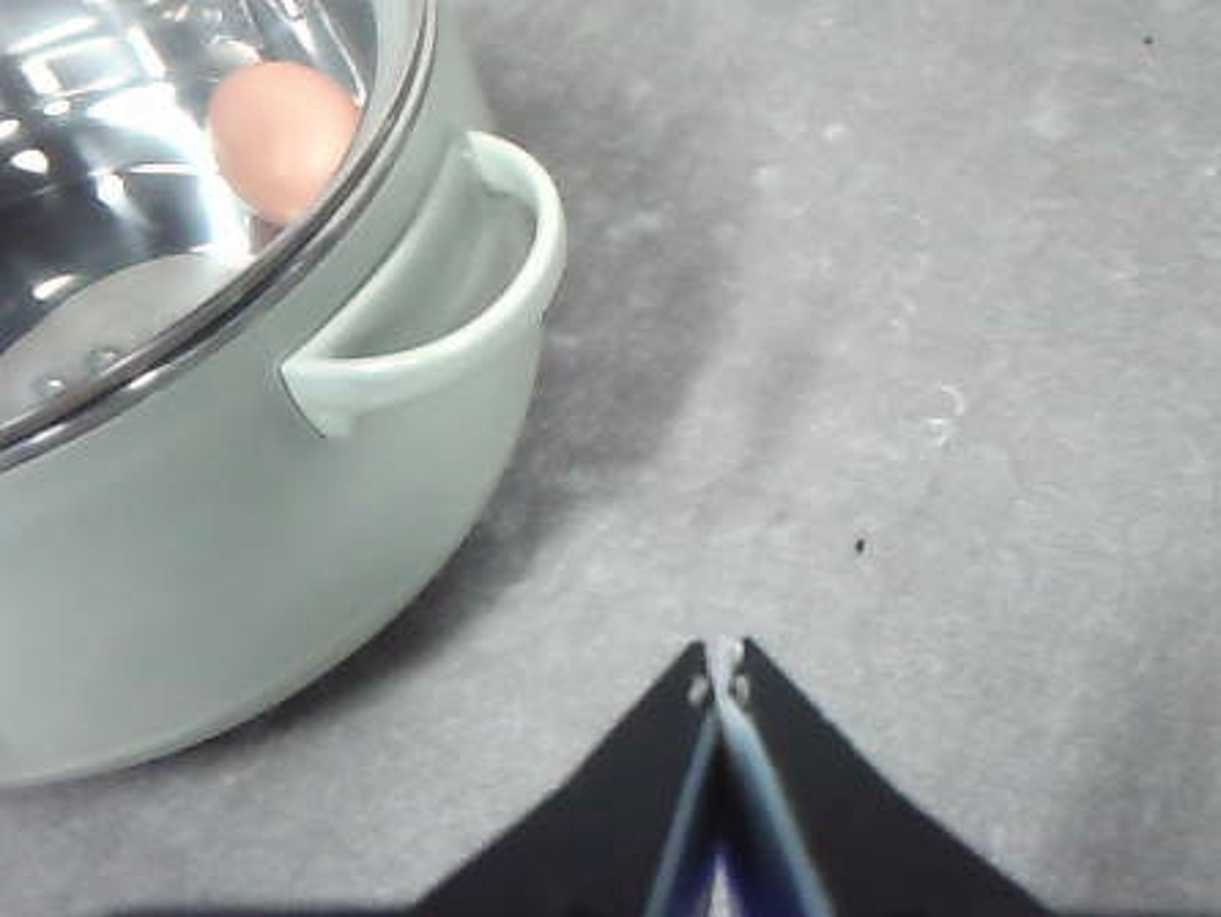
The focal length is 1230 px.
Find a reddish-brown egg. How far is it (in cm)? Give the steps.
Pixel: (286, 135)
Endpoints: (236, 191), (317, 70)
Apparent size = √((317 − 236)² + (191 − 70)²) = 146 px
True size ≈ 4.2 cm
Depth = focal length × true size ÷ apparent size = 1230 × 4.2 ÷ 146 = 35.4 cm
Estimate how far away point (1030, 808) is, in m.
0.300
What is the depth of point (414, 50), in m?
0.268
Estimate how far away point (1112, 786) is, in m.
0.302
